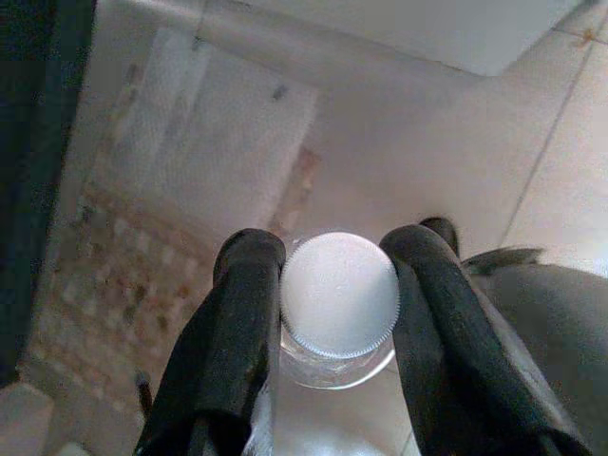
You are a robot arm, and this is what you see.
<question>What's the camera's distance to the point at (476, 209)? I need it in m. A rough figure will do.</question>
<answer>0.61</answer>
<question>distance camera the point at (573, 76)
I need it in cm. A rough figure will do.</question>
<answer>57</answer>
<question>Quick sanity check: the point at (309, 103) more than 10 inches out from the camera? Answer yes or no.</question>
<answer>yes</answer>
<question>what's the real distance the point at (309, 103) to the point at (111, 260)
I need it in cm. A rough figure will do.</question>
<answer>49</answer>
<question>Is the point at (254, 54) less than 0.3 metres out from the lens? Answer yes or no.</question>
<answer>no</answer>
